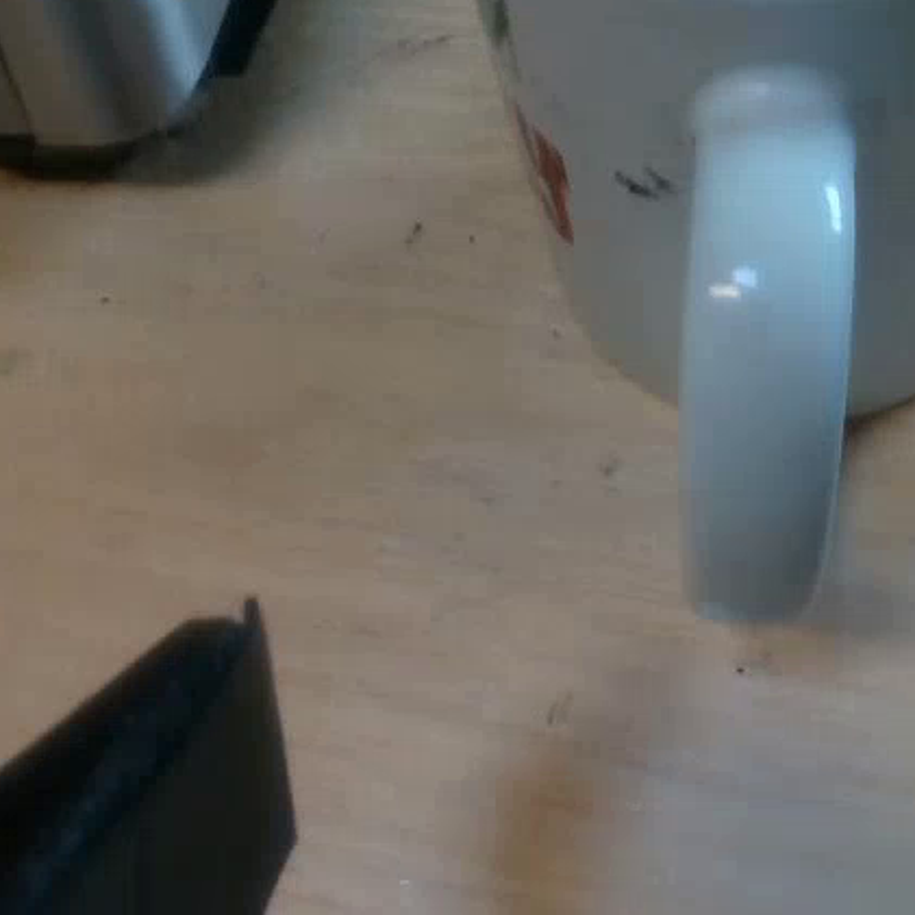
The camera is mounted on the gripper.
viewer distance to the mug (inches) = 5.3
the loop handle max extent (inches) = 2.4
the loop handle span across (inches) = 0.7
